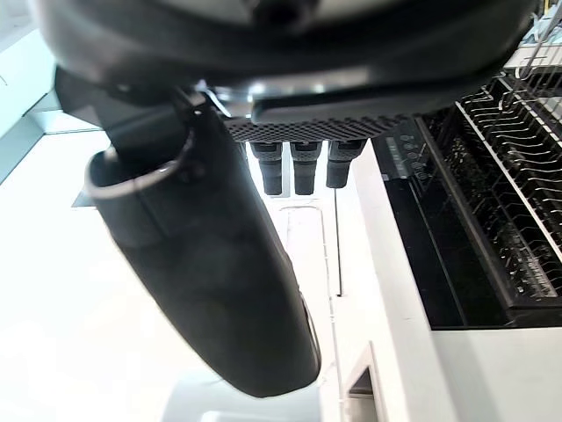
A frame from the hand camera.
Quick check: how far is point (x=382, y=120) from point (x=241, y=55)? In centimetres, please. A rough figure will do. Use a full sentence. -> Point (x=382, y=120) and point (x=241, y=55) sit about 4 cm from each other.
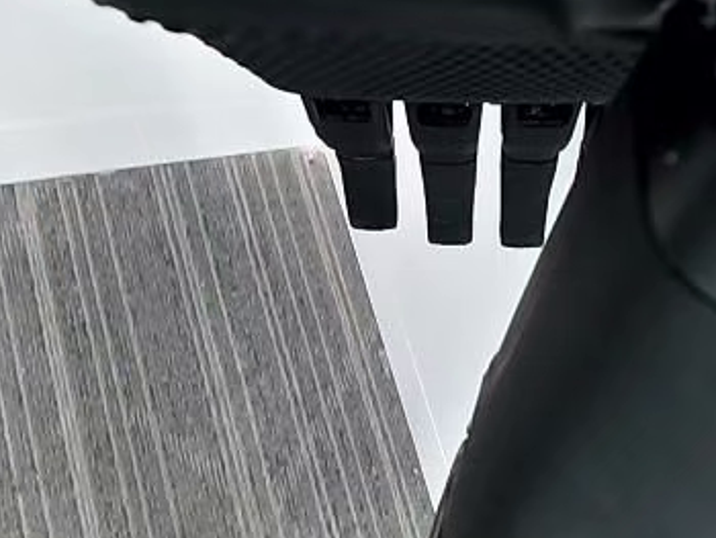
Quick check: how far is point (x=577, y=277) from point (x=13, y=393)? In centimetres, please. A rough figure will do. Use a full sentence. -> Point (x=577, y=277) and point (x=13, y=393) sit about 64 cm from each other.
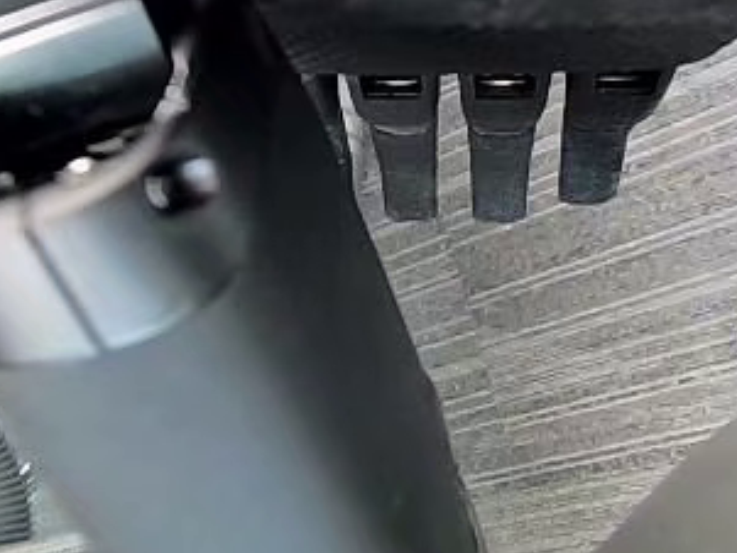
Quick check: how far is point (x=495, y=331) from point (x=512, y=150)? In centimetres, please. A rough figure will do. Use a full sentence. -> Point (x=495, y=331) and point (x=512, y=150) sit about 54 cm from each other.
